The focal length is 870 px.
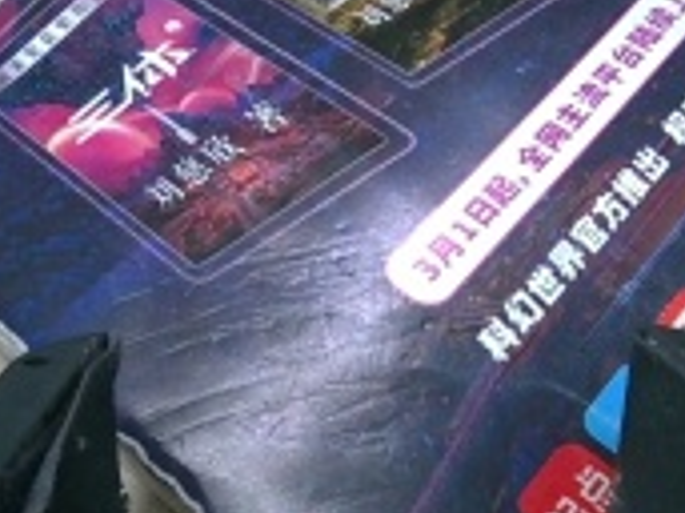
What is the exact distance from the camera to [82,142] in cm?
13.1

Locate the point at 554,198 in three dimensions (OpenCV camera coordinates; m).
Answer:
(0.030, -0.008, 0.128)

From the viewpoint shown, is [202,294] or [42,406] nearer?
[42,406]

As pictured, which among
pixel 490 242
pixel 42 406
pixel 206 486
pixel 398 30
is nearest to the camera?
pixel 42 406

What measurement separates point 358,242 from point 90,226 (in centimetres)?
3.7

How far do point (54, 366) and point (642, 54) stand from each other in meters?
0.109

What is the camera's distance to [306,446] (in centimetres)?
10.8

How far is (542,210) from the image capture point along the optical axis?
0.127 metres

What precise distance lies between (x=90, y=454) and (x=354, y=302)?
1.96 inches

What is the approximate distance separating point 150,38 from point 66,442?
0.284 ft

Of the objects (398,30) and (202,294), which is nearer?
(202,294)

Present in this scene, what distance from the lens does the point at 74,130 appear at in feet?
0.429

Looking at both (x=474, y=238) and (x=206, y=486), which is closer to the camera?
(x=206, y=486)

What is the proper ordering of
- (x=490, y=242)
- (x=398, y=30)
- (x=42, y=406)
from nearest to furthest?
1. (x=42, y=406)
2. (x=490, y=242)
3. (x=398, y=30)

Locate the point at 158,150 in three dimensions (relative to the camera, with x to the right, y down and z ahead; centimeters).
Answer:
(-2.8, -1.6, 13.1)

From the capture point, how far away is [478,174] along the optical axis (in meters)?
0.132

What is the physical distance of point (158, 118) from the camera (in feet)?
0.439

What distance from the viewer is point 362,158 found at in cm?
13.3

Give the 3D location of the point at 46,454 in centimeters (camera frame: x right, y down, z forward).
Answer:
(-2.4, 1.6, 6.8)

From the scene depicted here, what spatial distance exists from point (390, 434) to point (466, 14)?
0.076m

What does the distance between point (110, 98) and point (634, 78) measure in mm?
82

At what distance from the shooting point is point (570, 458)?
0.102 meters

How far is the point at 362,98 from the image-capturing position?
13.9cm
